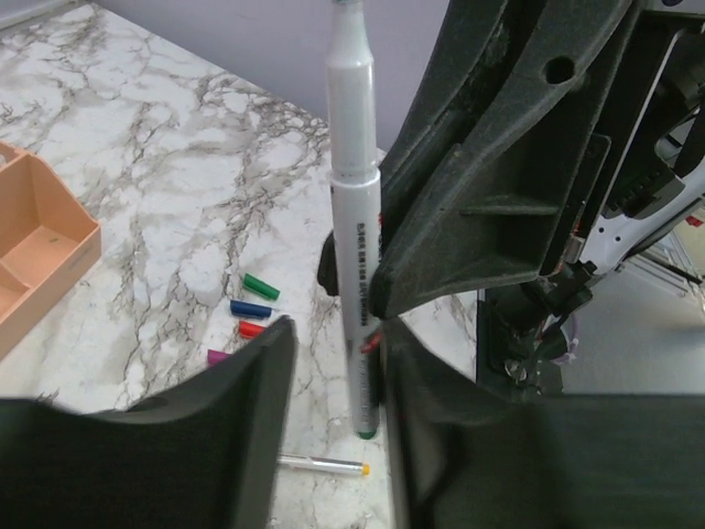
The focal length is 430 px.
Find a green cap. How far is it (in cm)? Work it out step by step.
Location: (256, 285)
Edge pixels: (243, 279), (278, 296)
Apparent size = sqrt((278 - 243)^2 + (296 - 279)^2) = 39 px
Real size: about 4.0 cm
Distance from the camera = focal length * real size / apparent size = 430 * 4.0 / 39 = 44.1 cm
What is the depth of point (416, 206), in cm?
10.3
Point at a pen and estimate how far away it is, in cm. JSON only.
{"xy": [356, 201], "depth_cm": 8.7}
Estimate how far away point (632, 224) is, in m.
0.437
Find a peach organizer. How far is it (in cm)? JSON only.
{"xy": [50, 236], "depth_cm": 40.2}
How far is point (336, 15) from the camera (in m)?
0.075
